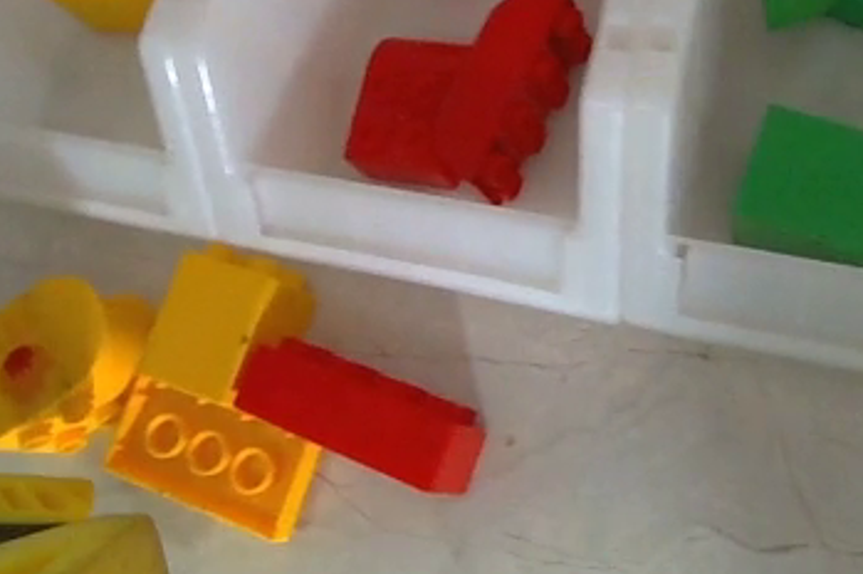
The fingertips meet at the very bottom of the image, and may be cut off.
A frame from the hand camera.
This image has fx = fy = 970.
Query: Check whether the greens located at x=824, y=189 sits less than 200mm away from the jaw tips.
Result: Yep.
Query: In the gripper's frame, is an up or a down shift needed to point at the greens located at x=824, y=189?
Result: Down.
